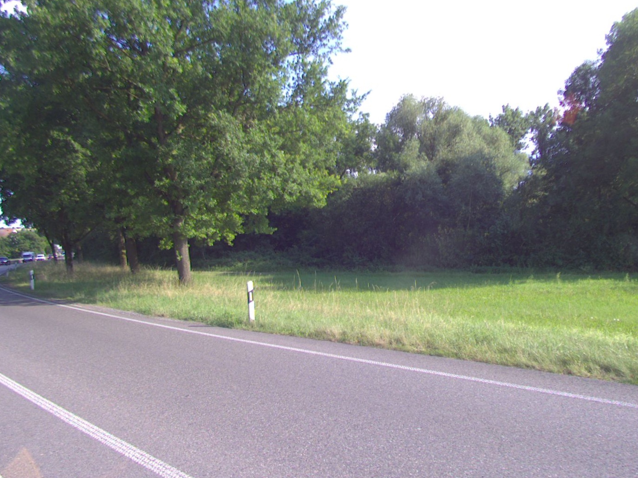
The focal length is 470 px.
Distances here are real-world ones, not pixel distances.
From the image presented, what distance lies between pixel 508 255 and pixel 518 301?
1538 cm

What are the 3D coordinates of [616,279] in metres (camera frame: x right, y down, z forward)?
(15.52, 2.04, 23.02)

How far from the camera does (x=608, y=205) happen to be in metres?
27.4

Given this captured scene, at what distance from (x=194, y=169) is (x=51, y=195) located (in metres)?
22.1

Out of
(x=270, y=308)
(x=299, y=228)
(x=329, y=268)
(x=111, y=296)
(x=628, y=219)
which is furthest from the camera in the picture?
(x=299, y=228)

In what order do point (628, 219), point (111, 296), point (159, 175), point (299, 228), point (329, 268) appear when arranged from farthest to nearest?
point (299, 228)
point (329, 268)
point (628, 219)
point (159, 175)
point (111, 296)

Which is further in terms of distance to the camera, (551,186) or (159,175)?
(551,186)

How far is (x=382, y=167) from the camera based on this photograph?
46217 millimetres

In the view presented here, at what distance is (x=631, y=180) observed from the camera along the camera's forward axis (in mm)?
26097

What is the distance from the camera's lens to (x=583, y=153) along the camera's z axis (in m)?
29.1

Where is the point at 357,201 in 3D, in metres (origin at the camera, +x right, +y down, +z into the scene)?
(3.12, -2.89, 37.02)

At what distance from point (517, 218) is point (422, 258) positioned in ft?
25.4

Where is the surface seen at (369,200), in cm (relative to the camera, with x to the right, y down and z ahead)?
(426, -316, 3887)

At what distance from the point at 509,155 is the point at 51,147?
168 feet

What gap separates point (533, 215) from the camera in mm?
30544

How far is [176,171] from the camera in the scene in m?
20.7

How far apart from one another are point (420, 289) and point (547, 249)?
39.5 ft

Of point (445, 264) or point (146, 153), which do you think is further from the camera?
point (445, 264)

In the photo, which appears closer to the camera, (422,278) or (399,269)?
(422,278)

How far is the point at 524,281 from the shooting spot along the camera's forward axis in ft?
77.0

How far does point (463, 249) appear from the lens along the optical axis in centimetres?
3347

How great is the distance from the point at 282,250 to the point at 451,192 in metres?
22.8

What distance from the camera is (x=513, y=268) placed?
2955 centimetres
